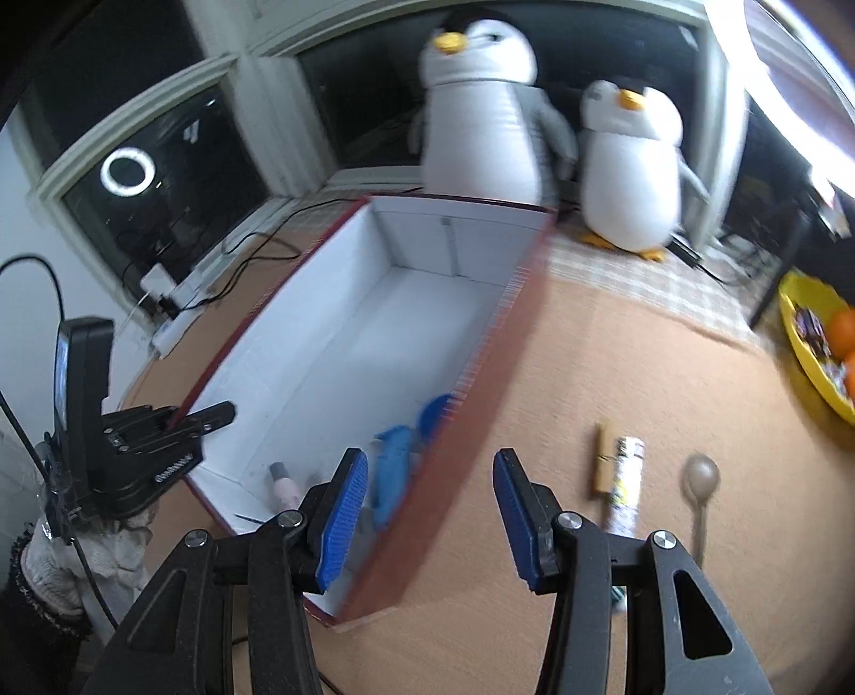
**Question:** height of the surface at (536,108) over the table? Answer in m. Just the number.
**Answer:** 0.157

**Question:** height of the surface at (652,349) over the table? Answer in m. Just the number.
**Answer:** 0.000

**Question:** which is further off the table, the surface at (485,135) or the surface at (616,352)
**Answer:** surface at (485,135)

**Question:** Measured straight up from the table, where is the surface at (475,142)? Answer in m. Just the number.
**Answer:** 0.123

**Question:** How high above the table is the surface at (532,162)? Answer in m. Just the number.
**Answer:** 0.094

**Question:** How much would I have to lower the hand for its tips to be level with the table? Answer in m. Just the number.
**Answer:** 0.114

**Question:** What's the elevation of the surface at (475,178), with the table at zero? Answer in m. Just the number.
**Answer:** 0.080

